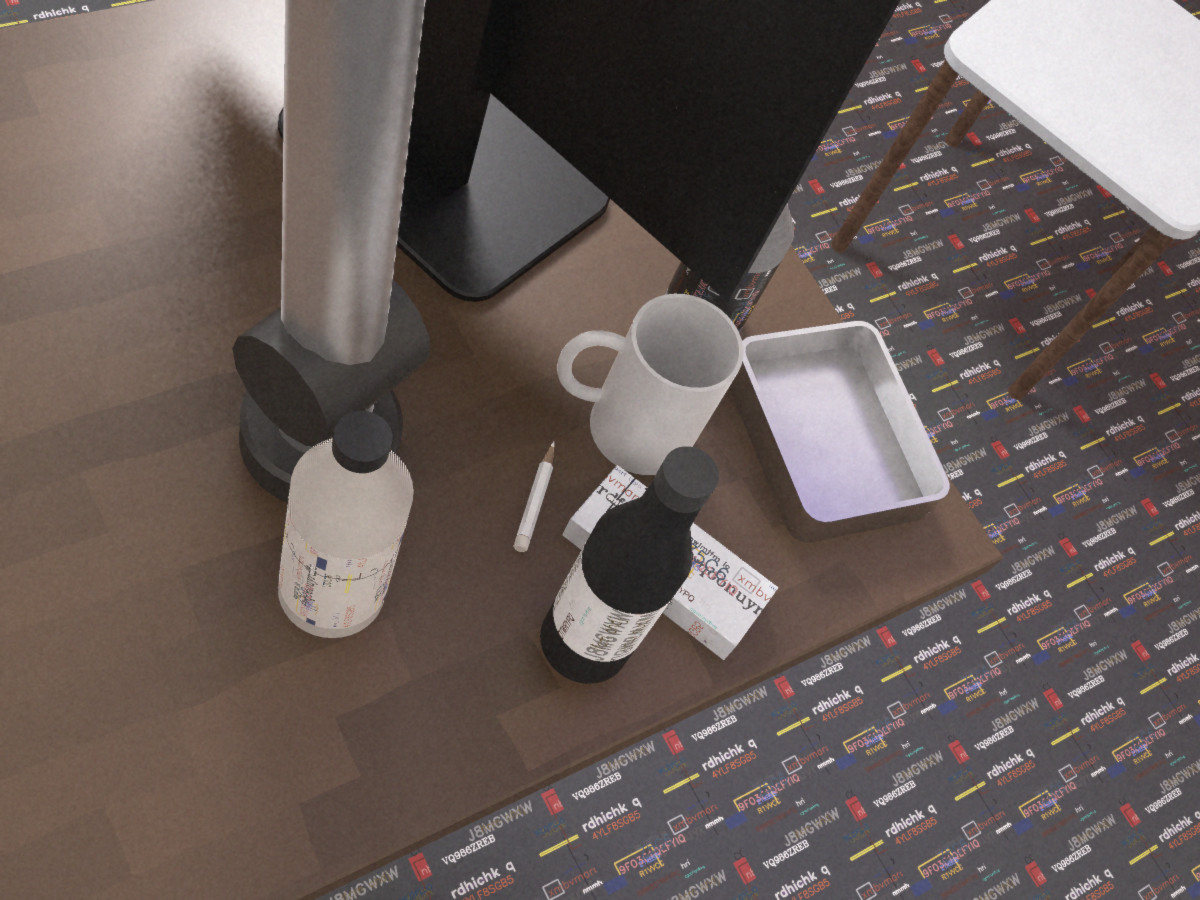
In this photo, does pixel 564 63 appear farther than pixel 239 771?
Yes

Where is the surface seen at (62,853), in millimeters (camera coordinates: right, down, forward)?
(-296, 222, 772)

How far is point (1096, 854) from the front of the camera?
1.93 meters

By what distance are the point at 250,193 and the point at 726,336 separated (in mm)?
366

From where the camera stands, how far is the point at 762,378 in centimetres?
104.7

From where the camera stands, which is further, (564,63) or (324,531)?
(564,63)

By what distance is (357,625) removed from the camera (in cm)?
86.4

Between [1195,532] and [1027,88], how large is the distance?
0.78 meters

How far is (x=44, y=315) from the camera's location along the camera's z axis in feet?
3.05

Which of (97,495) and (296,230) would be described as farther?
(97,495)

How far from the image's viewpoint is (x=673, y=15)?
825 mm

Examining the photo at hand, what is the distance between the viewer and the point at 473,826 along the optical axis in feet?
5.69

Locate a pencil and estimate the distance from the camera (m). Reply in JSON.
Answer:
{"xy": [534, 502], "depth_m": 0.941}

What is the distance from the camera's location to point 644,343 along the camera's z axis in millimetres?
966

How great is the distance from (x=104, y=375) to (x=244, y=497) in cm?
12.6

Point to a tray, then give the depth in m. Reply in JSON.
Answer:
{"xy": [836, 431], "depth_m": 1.040}

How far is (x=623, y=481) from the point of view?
94.6 cm

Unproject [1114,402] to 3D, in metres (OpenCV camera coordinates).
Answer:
(0.859, -0.079, 2.342)

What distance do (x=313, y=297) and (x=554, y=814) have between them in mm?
1154
